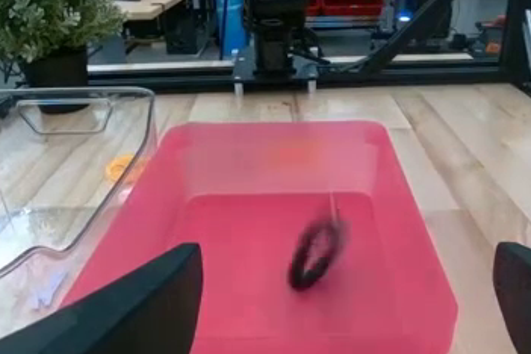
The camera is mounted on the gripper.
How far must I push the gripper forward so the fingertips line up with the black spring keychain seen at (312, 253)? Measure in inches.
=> 9.3 inches.
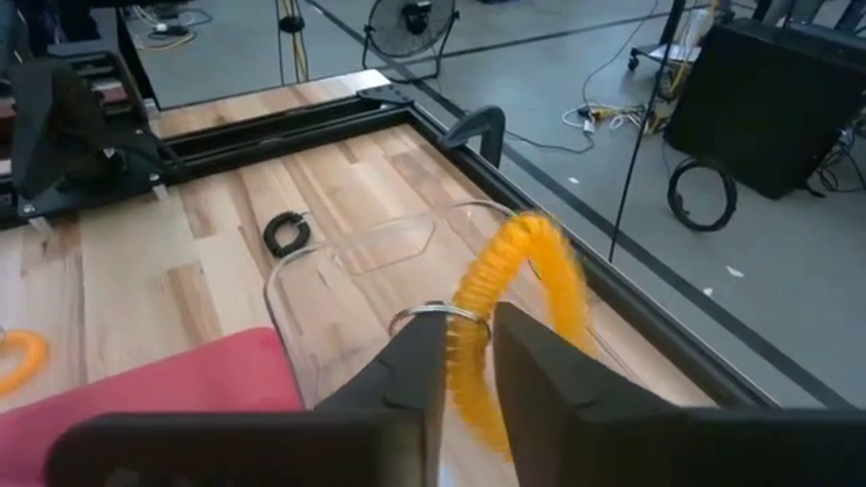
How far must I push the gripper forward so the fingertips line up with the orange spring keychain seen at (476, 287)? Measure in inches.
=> 0.2 inches.
